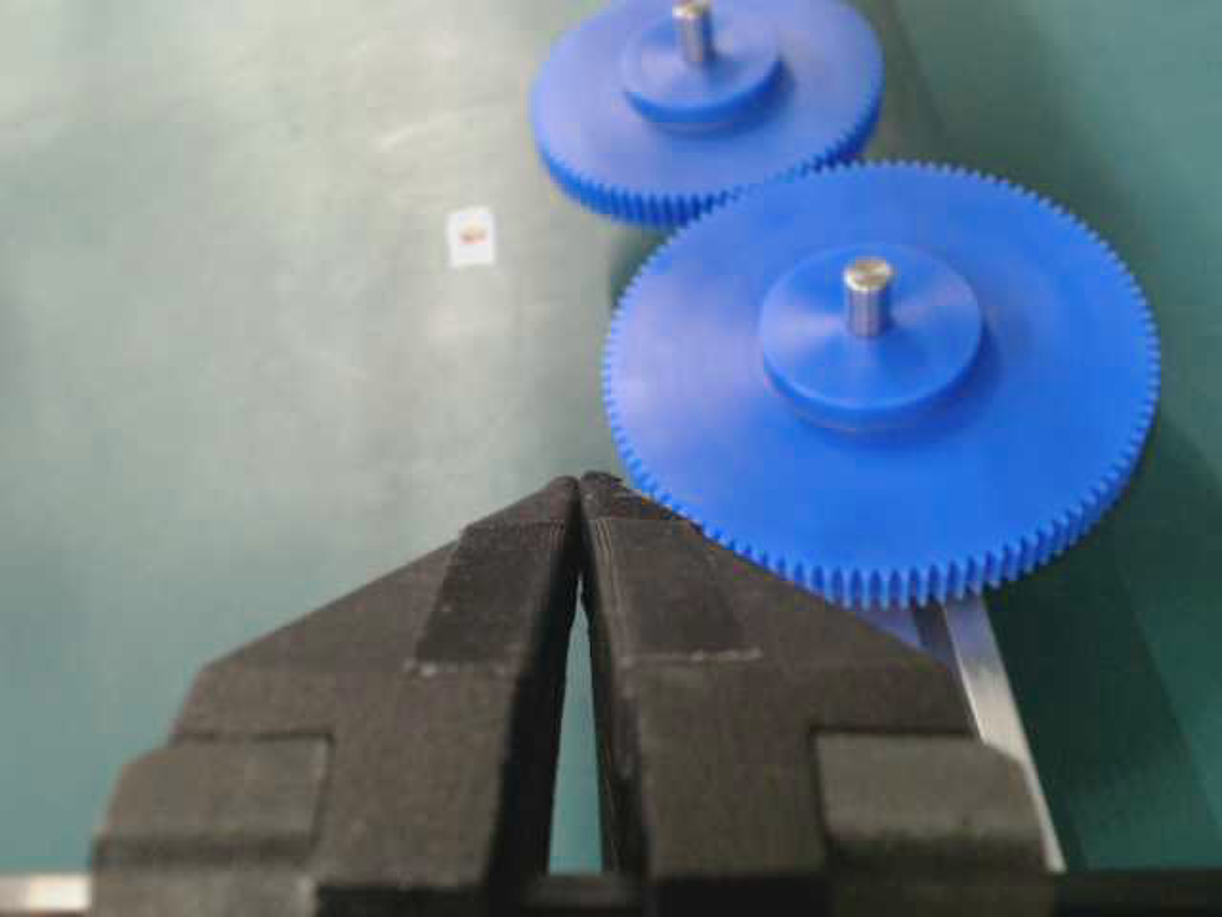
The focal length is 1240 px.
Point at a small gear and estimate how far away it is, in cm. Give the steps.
Location: (669, 106)
Edges: (531, 113), (877, 113)
Apparent size = 877 − 531 = 346 px
Real size ≈ 11.6 cm
Depth = focal length × real size ÷ apparent size = 1240 × 11.6 ÷ 346 = 41.6 cm
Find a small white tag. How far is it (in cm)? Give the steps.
Location: (468, 228)
Edges: (447, 239), (495, 235)
Apparent size = √((495 − 447)² + (239 − 235)²) = 48 px
Real size ≈ 1.8 cm
Depth = focal length × real size ÷ apparent size = 1240 × 1.8 ÷ 48 = 46.5 cm
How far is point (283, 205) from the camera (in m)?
0.500
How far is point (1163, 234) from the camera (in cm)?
41.1
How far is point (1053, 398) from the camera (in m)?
0.321
